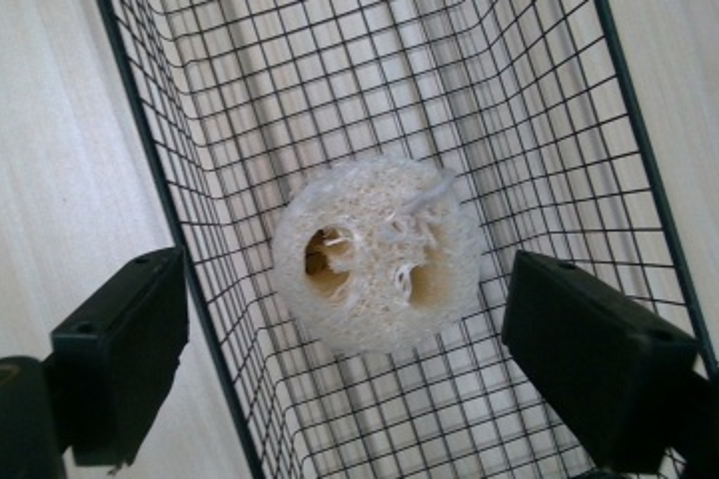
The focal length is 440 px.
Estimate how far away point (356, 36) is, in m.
0.208
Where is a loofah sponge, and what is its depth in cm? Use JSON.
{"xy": [376, 246], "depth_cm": 12.9}
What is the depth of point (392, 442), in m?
0.214
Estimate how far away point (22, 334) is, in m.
0.211
